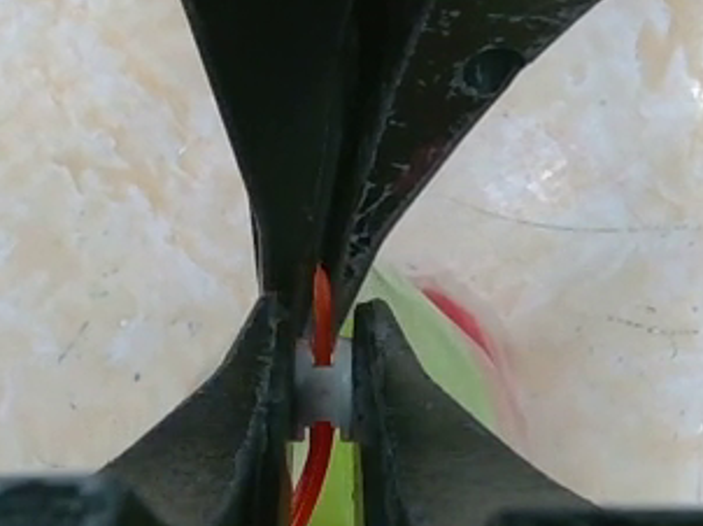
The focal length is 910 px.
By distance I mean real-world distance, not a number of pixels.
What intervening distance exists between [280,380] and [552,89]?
0.962ft

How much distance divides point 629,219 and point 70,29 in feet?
0.957

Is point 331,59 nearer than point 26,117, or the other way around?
point 331,59

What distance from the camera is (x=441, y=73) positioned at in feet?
0.357

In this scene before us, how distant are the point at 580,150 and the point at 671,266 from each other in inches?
2.29

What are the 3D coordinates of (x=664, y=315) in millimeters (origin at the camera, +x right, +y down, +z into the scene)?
(119, 19, 350)

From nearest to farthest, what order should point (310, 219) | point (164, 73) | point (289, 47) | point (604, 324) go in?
point (289, 47)
point (310, 219)
point (604, 324)
point (164, 73)

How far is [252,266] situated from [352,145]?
0.939ft

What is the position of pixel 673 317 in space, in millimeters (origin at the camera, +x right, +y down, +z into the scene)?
(122, 20, 349)

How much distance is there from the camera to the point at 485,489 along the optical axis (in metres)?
0.077

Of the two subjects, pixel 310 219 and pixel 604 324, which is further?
pixel 604 324

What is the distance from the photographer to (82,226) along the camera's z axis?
1.431 ft

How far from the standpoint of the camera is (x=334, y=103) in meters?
0.114

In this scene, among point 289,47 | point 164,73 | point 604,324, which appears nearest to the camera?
point 289,47

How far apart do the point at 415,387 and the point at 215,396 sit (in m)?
0.023

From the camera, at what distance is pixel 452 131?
4.70 inches

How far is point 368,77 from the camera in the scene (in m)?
0.114

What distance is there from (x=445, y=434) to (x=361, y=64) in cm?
4.8

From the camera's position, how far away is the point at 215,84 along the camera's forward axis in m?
0.109

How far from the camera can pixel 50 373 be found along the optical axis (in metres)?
0.428

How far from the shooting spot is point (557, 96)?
0.376 metres

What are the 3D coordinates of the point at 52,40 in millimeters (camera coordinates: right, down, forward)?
(-156, -116, 461)

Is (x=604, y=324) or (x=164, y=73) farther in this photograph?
(x=164, y=73)
